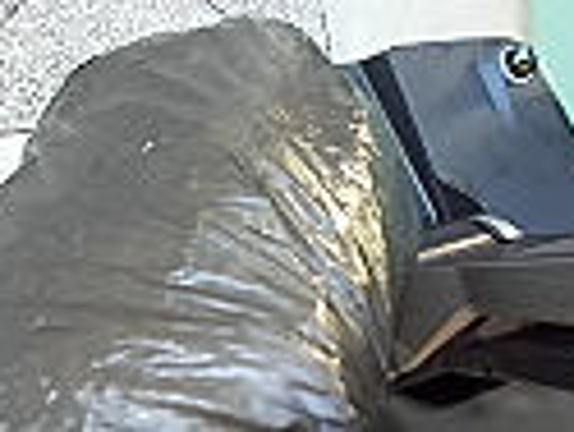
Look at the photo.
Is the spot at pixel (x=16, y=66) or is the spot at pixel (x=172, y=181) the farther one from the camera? The spot at pixel (x=16, y=66)
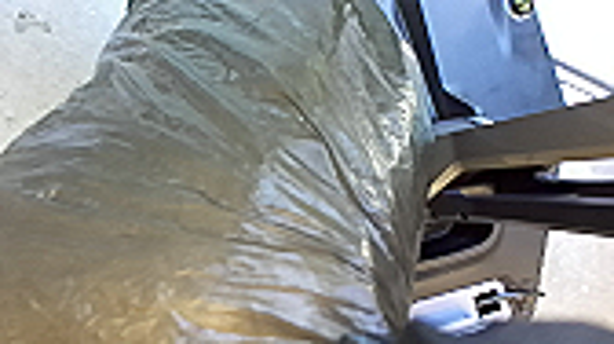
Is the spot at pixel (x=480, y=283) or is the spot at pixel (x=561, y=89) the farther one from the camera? The spot at pixel (x=561, y=89)
